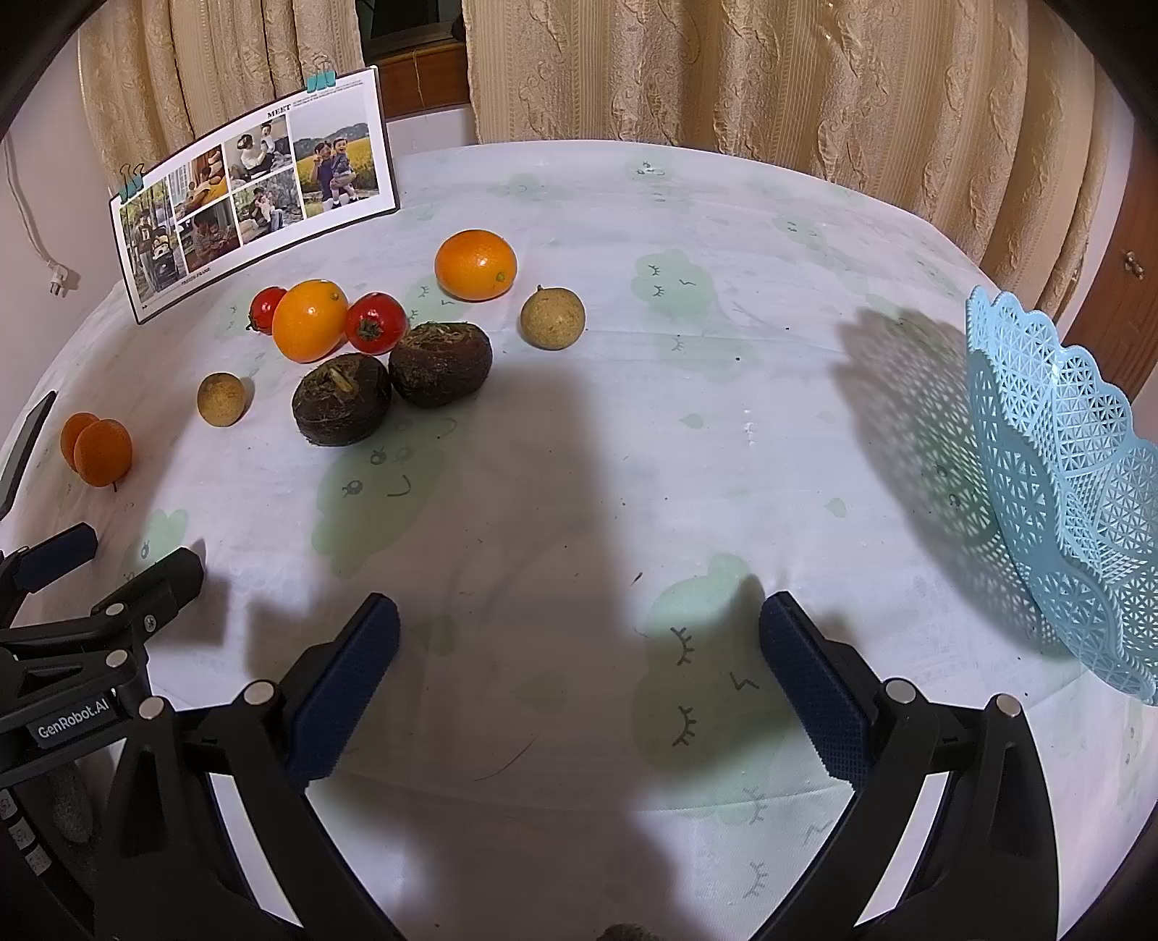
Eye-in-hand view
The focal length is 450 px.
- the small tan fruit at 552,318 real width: 26 millimeters
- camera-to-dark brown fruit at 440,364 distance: 148 millimeters
